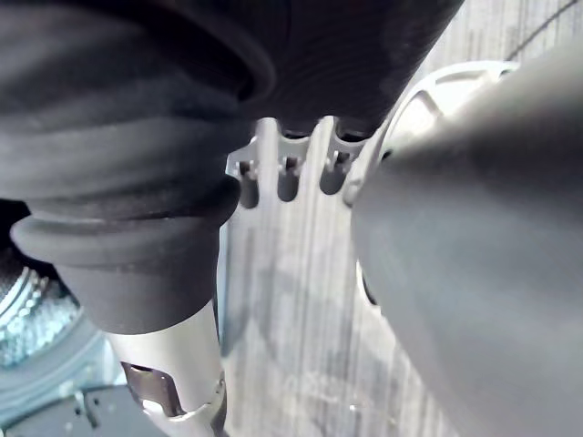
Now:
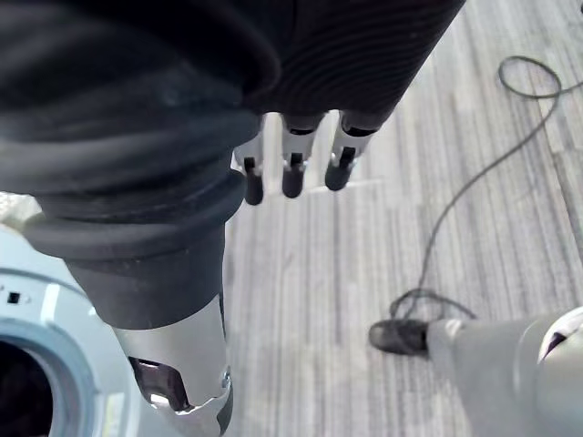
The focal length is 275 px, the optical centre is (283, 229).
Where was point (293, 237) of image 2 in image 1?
hidden
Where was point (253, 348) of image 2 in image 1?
[278, 206]
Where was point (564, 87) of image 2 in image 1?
out of view
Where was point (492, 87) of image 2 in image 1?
out of view
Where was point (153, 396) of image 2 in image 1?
on the gripper
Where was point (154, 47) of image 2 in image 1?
on the gripper
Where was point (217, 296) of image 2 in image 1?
on the gripper
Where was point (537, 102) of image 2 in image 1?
out of view
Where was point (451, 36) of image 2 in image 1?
out of view
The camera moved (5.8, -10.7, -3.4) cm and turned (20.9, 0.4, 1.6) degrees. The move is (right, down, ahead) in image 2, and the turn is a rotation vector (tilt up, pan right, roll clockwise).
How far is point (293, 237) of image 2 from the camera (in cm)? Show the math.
Match in image 1: hidden, so can't triangulate
Depth ≈ 75.1 cm
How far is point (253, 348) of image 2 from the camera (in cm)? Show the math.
Match in image 1: (278, 206)
Lens distortion: small
Without the rotation = (278, 206) rotated by (-20.9, -0.4, -1.6) degrees = (277, 309)
Shift in y = 309 - 348 = -39 px
Pixels from centre = 309 - 229 = 80 px
Depth = (focal length × move down - pixels from centre × move ahead) / shift = (275 × (-10.7) - 80 × (-3.4)) / (-39) = (-2942.5 - (-272)) / (-39) = -2670.5 / (-39) = 68.5 cm
